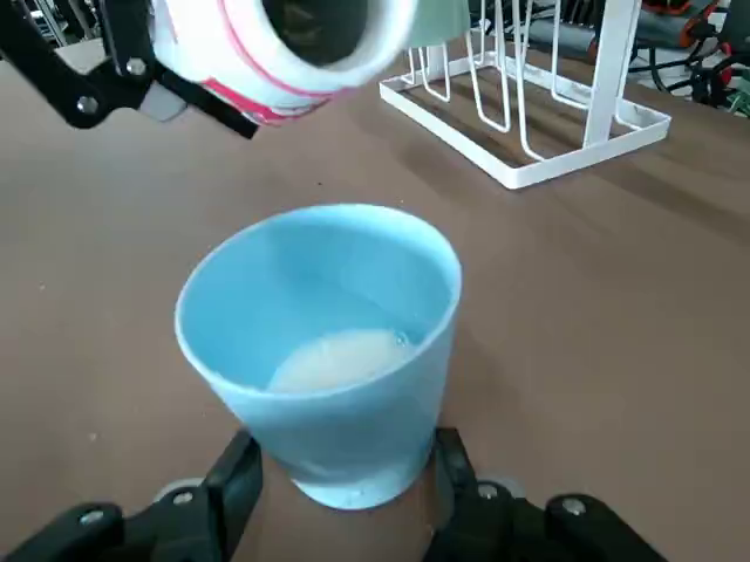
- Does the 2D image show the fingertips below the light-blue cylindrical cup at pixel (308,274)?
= Yes.
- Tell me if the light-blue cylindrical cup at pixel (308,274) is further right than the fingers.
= No.
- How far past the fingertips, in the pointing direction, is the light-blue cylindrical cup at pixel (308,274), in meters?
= 0.011
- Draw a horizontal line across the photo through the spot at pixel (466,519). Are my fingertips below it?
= No.
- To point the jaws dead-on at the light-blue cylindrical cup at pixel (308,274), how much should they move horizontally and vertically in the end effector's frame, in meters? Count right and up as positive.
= (-0.015, 0.057)
